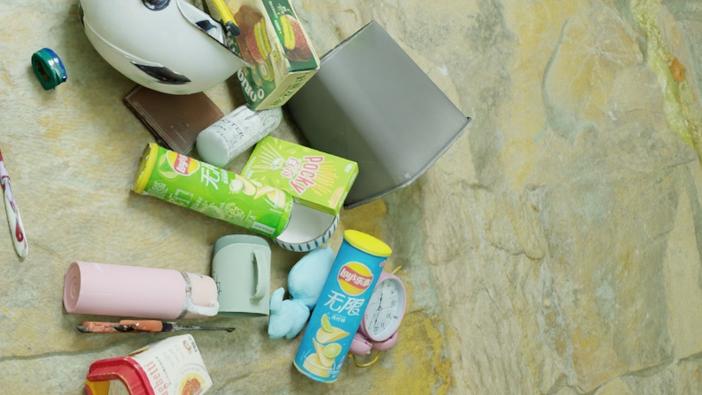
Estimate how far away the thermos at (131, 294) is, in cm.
107.8
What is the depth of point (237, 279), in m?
1.10
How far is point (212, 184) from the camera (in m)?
1.11
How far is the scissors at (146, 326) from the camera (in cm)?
107.7
